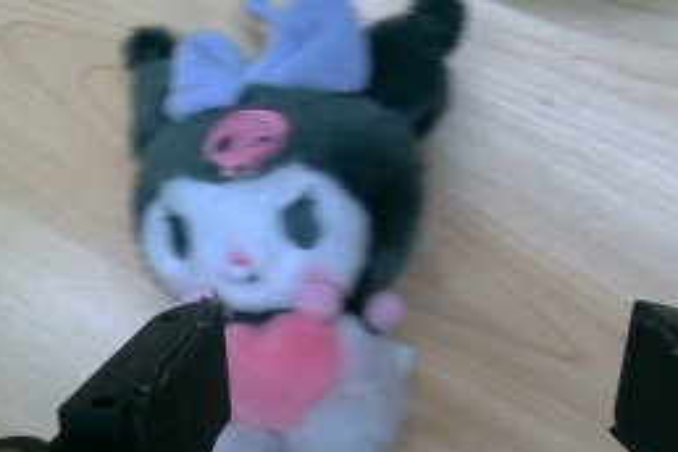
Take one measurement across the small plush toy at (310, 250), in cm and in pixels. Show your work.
True size ≈ 6.5 cm
Endpoints: (143, 250), (411, 250)
Apparent size = 411 - 143 = 268 px
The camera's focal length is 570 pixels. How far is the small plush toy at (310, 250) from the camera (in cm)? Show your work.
Depth = focal length · true size / apparent size = 570 · 6.5 / 268 = 13.8 cm
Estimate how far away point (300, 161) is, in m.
0.125
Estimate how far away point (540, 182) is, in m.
0.170
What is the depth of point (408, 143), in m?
0.134
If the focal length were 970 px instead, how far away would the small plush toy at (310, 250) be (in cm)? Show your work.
Depth = focal length · true size / apparent size = 970 · 6.5 / 268 = 23.5 cm
